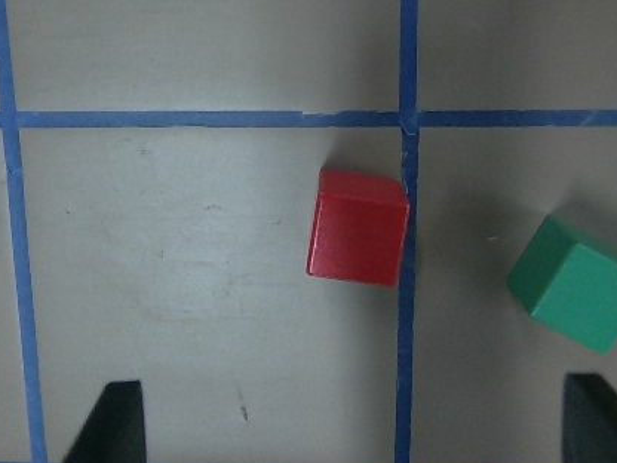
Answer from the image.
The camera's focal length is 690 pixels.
1. If the gripper moves 30 centimetres in the direction it points, is it still short of the red block, or not?
nope
2. Is the gripper lined up with the red block to within 1 centimetre?
nope
